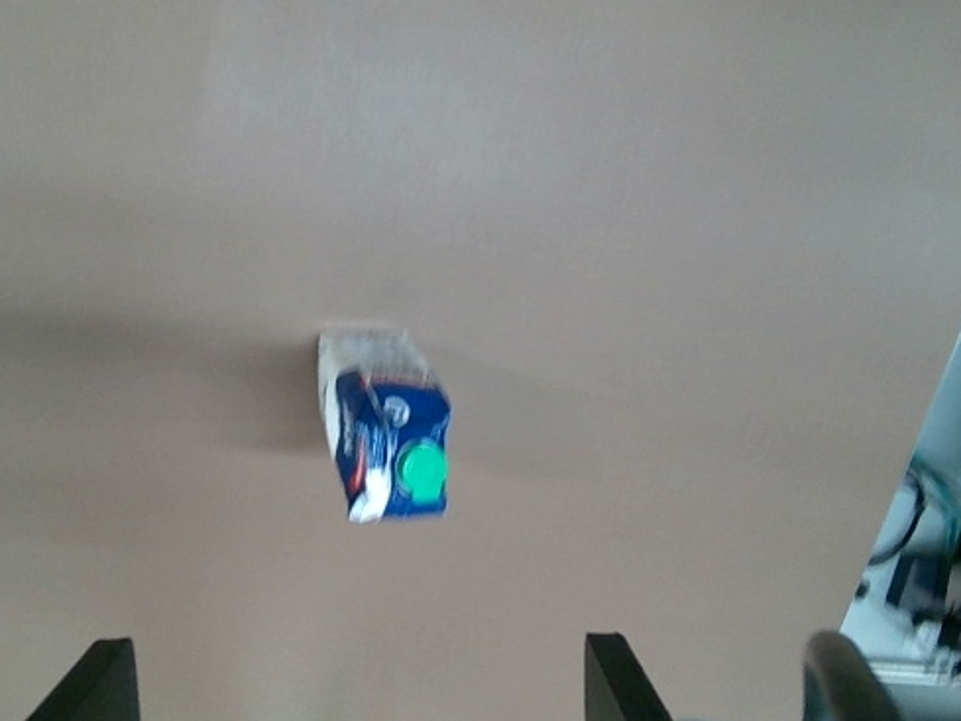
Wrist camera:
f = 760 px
Prompt: Does the TCP fall short of the green cap at 421,460 after 0.7 meters along its heading?
Response: No.

Prompt: how much to nudge the hand left or right for the green cap at 421,460
(Unit: m) Just the number. Count left as positive.
Response: -0.020

